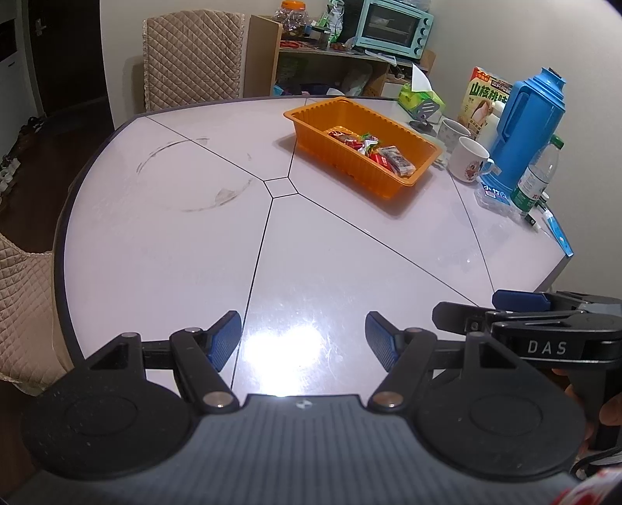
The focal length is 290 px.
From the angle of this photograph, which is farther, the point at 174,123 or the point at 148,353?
the point at 174,123

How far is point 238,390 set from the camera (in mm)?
269

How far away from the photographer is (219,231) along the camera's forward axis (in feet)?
1.30

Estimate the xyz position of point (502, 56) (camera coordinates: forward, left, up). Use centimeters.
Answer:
(87.2, -90.9, 86.7)

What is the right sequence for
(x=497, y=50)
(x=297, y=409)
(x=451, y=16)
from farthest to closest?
(x=451, y=16) > (x=497, y=50) > (x=297, y=409)

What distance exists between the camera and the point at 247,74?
1314 mm

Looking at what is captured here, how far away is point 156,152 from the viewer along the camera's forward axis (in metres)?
0.49

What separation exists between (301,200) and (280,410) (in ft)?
1.38

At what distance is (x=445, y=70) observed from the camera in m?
1.21

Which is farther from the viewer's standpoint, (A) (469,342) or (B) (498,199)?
(B) (498,199)

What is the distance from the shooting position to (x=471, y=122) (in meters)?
0.73

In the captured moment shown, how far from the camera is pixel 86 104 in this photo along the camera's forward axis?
2.03 meters

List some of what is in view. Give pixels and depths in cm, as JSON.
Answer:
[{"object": "table", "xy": [163, 248], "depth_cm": 36.3}]

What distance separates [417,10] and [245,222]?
1.48m

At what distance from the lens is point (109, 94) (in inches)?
42.58

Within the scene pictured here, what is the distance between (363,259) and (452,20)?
1503 mm

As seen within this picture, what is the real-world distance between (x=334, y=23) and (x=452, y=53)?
63.0 centimetres

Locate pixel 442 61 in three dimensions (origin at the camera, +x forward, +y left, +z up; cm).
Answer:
(119.4, -74.6, 99.1)
